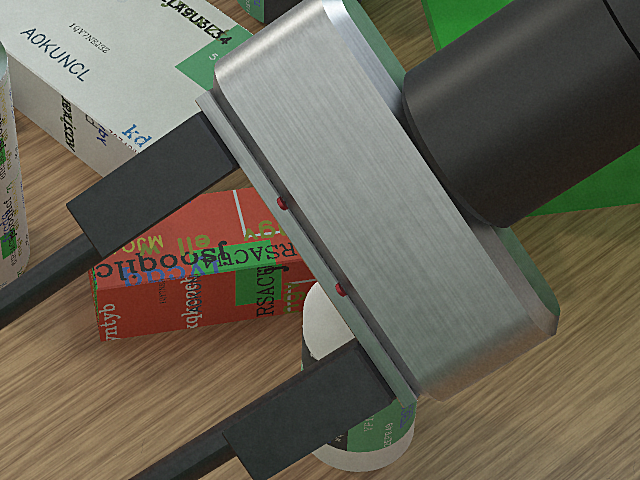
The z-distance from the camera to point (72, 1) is 106.2 cm.
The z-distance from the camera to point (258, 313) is 98.1 cm.
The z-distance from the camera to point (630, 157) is 100.9 cm.
